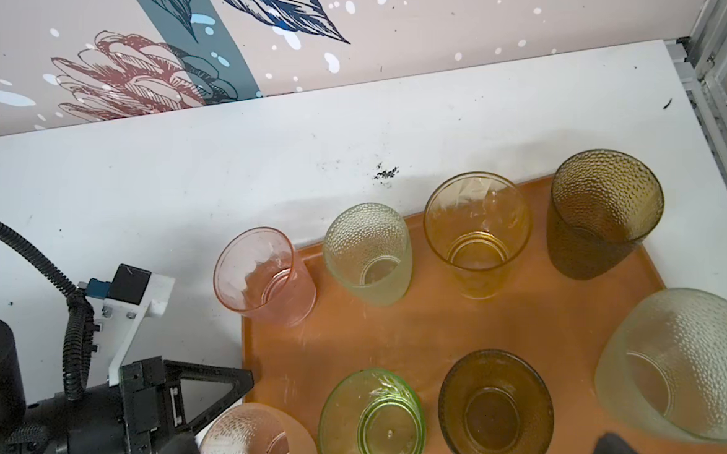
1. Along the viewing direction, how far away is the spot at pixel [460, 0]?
46.6 cm
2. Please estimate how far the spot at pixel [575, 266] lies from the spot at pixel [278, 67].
43.4 cm
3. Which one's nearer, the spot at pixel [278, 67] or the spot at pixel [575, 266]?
The spot at pixel [575, 266]
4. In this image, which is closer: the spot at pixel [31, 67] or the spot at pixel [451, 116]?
The spot at pixel [451, 116]
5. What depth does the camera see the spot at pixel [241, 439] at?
30.9 cm
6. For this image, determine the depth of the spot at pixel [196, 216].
51.8 cm
